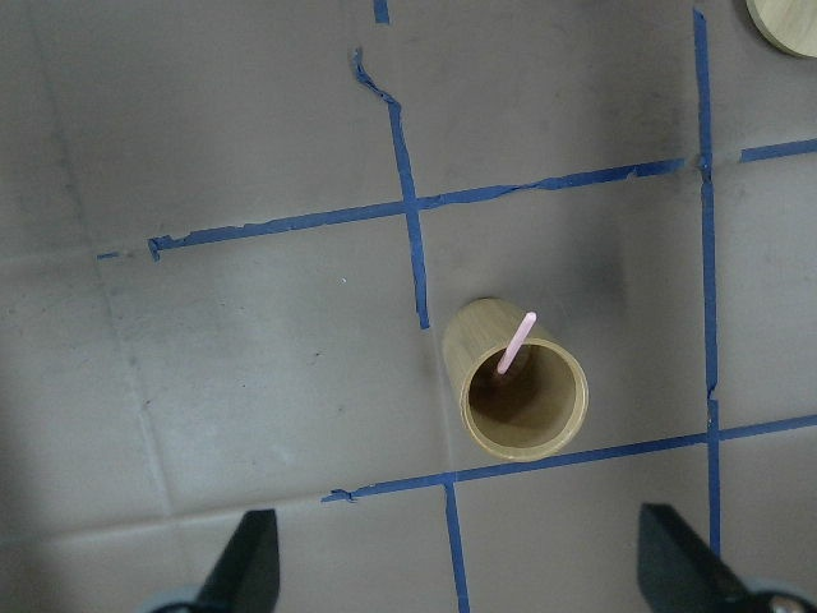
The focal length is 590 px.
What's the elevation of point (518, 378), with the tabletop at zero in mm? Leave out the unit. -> 19
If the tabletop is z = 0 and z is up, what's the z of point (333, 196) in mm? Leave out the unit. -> 0
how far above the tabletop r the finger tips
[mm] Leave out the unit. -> 326
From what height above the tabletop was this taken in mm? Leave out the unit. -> 467
